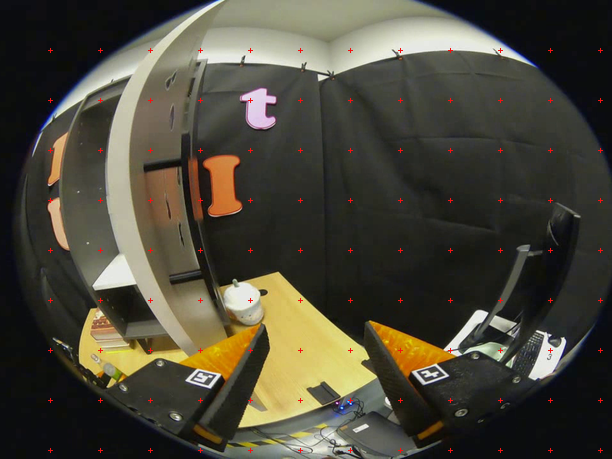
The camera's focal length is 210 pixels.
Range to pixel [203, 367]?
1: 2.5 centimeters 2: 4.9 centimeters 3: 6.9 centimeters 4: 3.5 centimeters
3: 6.9 centimeters
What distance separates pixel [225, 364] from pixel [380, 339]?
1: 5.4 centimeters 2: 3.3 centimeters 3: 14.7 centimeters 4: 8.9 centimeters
4: 8.9 centimeters
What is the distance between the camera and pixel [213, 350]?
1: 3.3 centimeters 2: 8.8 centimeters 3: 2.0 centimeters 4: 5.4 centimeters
2: 8.8 centimeters
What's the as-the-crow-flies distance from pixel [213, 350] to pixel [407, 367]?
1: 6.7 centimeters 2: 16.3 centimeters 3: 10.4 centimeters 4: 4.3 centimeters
3: 10.4 centimeters
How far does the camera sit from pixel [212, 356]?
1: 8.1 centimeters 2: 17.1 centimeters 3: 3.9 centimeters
1: 8.1 centimeters
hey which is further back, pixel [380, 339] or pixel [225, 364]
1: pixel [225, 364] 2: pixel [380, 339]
2: pixel [380, 339]
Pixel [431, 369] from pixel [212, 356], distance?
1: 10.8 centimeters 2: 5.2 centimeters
1: 10.8 centimeters
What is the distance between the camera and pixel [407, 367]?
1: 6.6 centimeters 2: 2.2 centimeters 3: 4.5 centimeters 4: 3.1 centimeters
1: 6.6 centimeters
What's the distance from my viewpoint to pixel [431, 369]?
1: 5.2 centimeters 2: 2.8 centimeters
1: 5.2 centimeters
